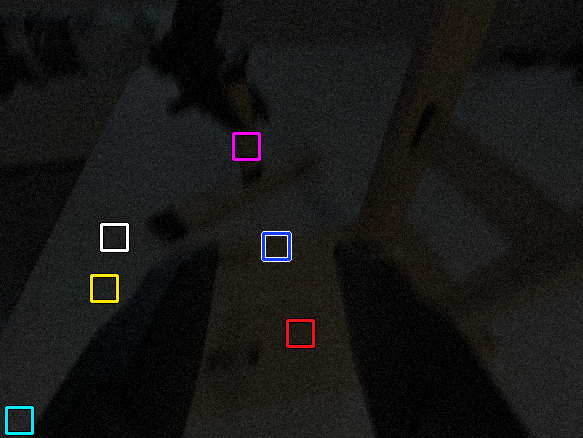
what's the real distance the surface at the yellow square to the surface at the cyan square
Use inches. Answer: Somewhere around 4 inches.
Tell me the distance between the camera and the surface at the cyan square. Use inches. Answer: Depth: 7 inches.
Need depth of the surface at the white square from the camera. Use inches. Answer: It's roughly 11 inches from the lens.
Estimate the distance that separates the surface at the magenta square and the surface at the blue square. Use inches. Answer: Best guess: 5 inches.
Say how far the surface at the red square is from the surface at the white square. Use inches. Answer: The distance is about 9 inches.
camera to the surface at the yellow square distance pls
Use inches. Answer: Estimated at 10 inches.
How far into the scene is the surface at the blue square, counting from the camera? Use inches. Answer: It's about 10 inches away.
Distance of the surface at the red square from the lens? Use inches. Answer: The camera is 7 inches from the surface at the red square.
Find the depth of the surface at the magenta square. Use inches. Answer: Maybe 12 inches.
